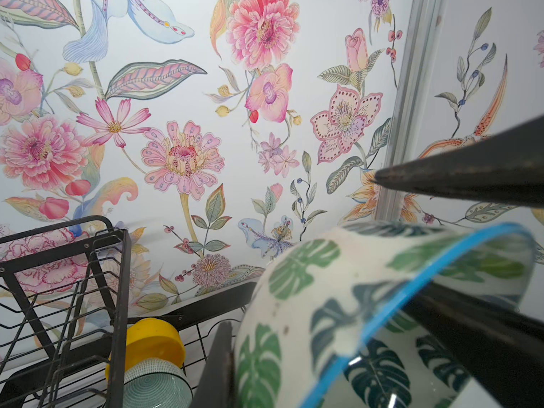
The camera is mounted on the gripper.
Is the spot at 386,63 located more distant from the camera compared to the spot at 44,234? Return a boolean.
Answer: true
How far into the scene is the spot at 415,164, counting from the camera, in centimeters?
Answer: 8.6
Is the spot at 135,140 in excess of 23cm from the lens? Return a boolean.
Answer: true
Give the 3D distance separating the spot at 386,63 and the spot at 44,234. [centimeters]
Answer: 72.6
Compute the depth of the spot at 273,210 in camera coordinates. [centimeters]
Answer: 57.0
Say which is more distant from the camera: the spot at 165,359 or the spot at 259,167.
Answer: spot at 259,167
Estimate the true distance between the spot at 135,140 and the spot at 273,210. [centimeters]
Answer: 31.9
